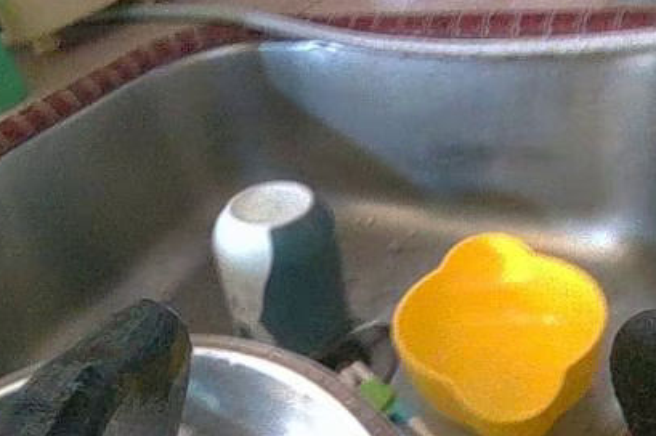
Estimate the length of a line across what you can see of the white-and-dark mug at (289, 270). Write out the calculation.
Physical size ≈ 7.6 cm
Endpoints: (222, 282), (340, 261)
Apparent size = √((340 - 222)² + (282 - 261)²) = 120 px
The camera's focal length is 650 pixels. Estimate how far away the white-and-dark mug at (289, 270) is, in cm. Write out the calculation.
Depth = focal length × physical size / apparent size = 650 × 7.6 / 120 = 41.2 cm
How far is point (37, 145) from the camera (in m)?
0.418
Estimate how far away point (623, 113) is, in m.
0.352
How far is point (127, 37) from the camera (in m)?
0.503
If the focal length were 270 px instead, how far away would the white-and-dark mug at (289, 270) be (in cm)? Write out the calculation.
Depth = focal length × physical size / apparent size = 270 × 7.6 / 120 = 17.1 cm
